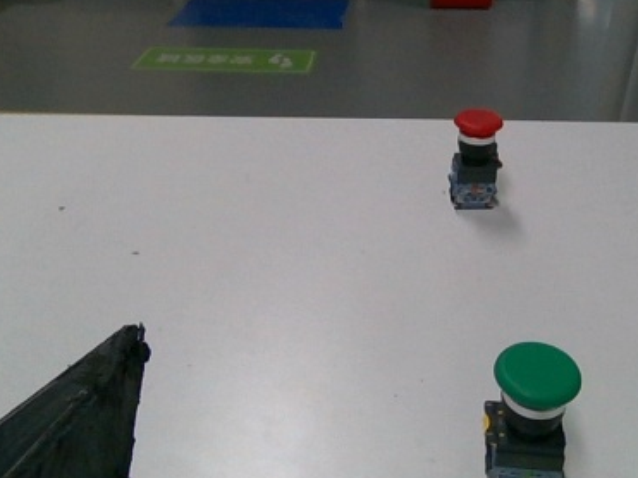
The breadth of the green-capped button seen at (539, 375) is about 1.4 inches.
